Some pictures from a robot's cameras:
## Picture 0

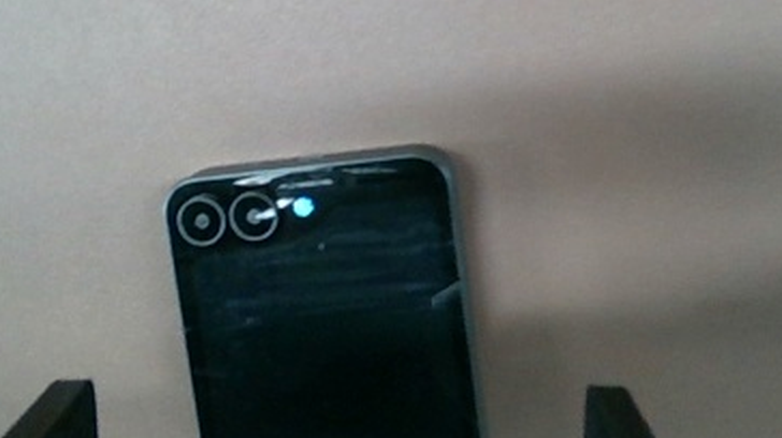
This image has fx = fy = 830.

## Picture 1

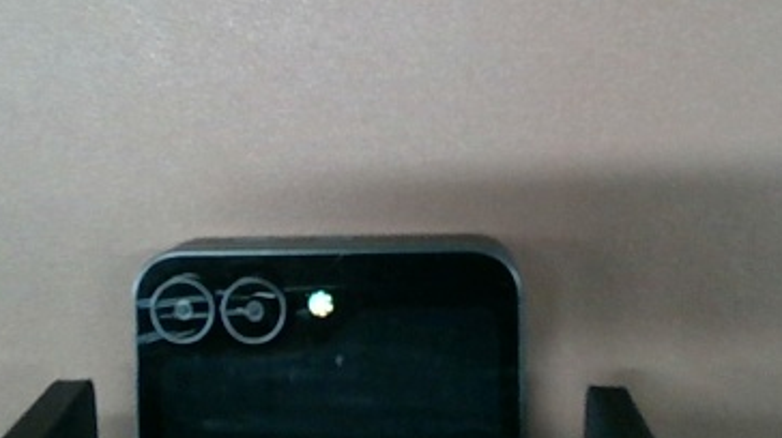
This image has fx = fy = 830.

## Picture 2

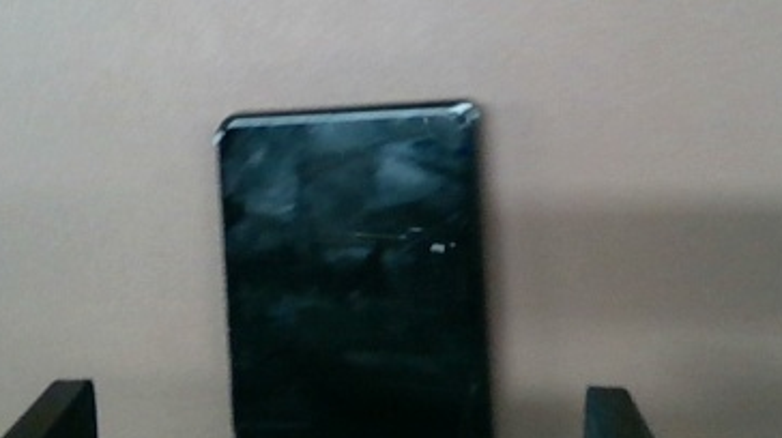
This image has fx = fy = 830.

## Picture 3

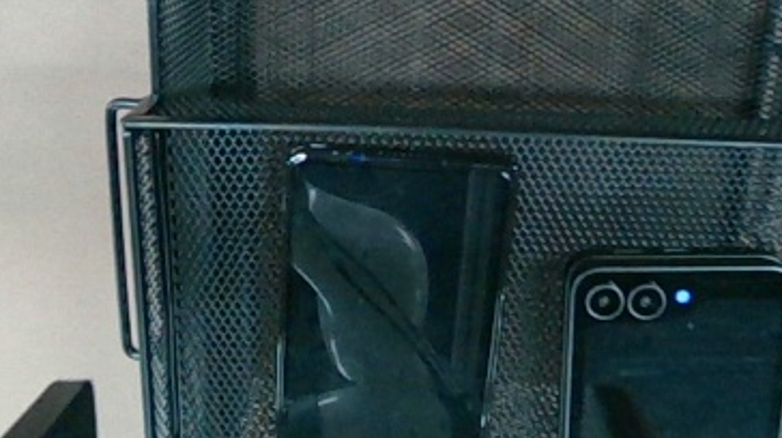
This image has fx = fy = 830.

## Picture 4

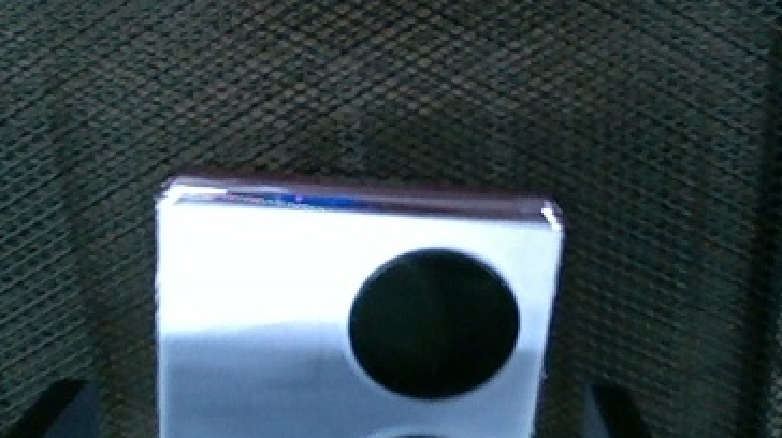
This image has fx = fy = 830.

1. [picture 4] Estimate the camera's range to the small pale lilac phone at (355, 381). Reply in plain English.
I'd estimate 16 cm.
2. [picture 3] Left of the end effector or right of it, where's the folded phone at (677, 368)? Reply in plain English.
Looks like right.
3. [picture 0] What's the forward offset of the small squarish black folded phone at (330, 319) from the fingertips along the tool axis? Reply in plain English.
5 cm.
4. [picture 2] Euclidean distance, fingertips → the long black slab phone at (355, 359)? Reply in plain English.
Around 6 cm to the long black slab phone at (355, 359).
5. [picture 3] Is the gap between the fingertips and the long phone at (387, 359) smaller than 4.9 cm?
nope
